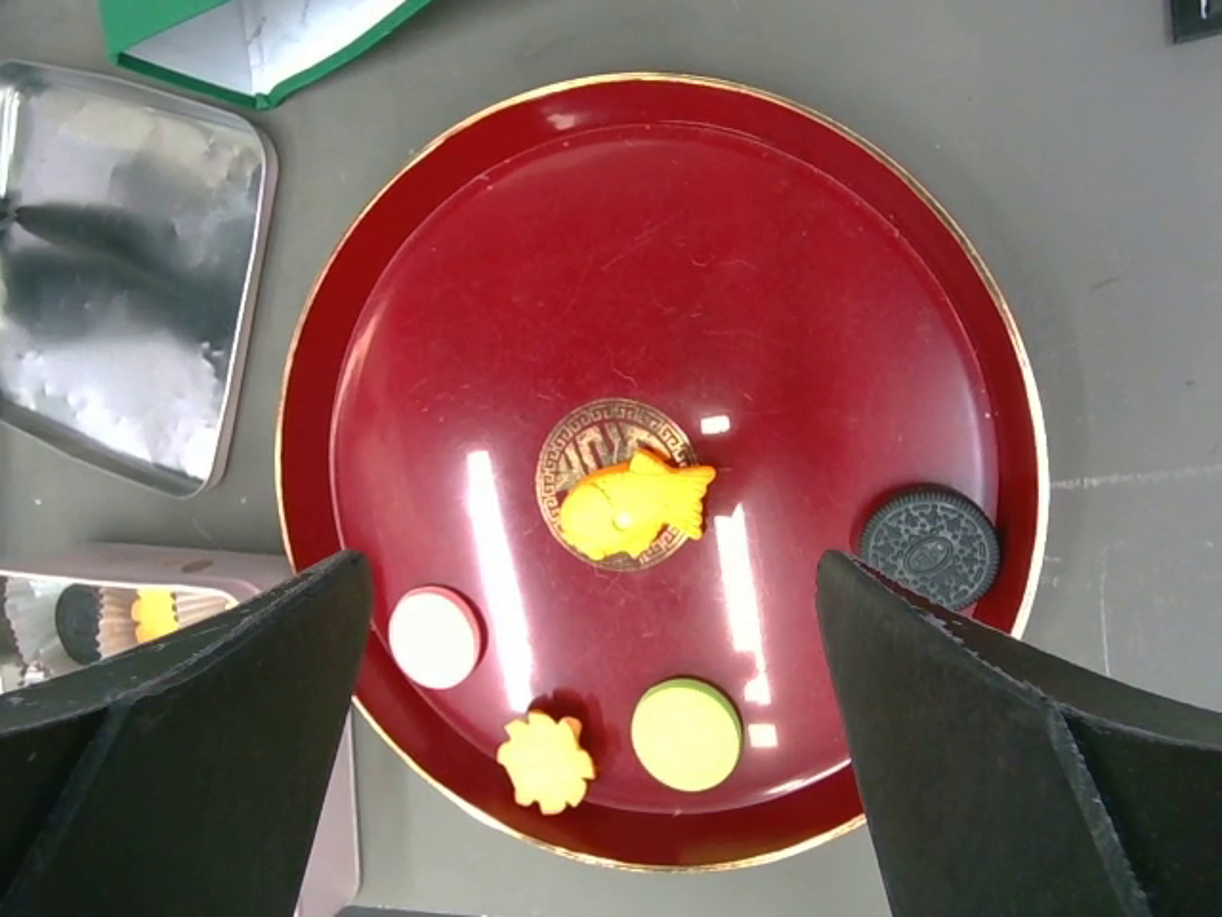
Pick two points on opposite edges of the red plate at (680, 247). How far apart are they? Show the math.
Physical size ~ 29.9 cm
Edge pixels: (409, 759), (902, 171)
Size in the image = sqrt((902 - 409)**2 + (759 - 171)**2) = 767 px
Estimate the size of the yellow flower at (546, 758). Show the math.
Physical size ~ 4.1 cm
Edge pixels: (527, 715), (568, 806)
Size in the image = sqrt((568 - 527)**2 + (806 - 715)**2) = 100 px
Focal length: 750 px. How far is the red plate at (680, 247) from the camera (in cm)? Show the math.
Depth = focal length * physical size / size in the image = 750 * 29.9 / 767 = 29.2 cm
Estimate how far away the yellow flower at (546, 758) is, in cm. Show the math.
Depth = focal length * physical size / size in the image = 750 * 4.1 / 100 = 30.7 cm
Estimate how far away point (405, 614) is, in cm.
33.6
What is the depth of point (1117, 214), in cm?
24.3
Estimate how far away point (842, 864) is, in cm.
29.5
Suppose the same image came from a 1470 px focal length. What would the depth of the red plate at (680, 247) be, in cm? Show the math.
Depth = focal length * physical size / size in the image = 1470 * 29.9 / 767 = 57.3 cm
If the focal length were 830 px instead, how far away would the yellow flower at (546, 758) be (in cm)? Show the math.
Depth = focal length * physical size / size in the image = 830 * 4.1 / 100 = 34.0 cm
